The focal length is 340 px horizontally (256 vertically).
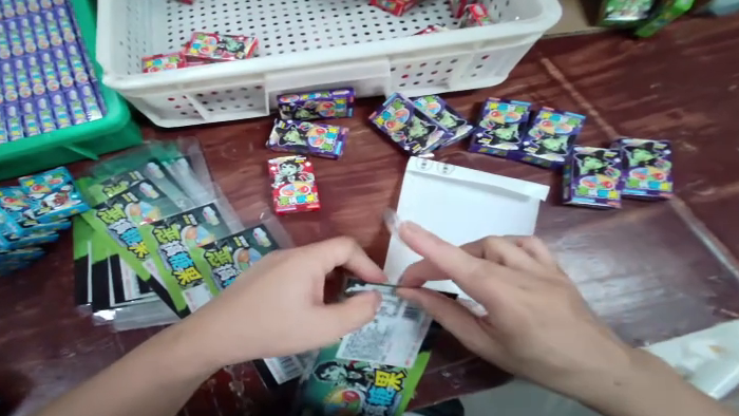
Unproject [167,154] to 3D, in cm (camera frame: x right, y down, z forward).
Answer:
(-22.7, -8.1, 34.5)

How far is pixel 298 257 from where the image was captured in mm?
200

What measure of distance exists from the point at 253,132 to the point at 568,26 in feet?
1.371

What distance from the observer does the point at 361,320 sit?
20.8cm

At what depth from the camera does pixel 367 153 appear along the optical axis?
1.264 feet

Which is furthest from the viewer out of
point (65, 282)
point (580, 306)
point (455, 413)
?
point (455, 413)

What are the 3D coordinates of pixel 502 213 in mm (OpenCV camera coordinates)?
(127, 8, 367)

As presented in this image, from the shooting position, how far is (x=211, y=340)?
0.162 meters

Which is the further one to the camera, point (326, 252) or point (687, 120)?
point (687, 120)

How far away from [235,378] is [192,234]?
18.5 centimetres

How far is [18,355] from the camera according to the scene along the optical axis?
26.7cm

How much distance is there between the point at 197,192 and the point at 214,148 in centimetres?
7.3

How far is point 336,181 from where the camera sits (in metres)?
0.369

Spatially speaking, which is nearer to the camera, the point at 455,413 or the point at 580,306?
the point at 580,306

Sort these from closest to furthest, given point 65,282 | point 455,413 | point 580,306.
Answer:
1. point 580,306
2. point 65,282
3. point 455,413

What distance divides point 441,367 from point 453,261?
0.210m

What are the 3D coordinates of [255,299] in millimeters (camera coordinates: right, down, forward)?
(-62, 66, 175)

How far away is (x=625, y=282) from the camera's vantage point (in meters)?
0.374

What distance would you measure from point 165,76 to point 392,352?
35.9 cm

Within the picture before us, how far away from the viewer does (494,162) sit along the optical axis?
402 millimetres

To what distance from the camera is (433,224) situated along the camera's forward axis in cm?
34.3

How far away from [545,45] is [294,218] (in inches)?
16.35
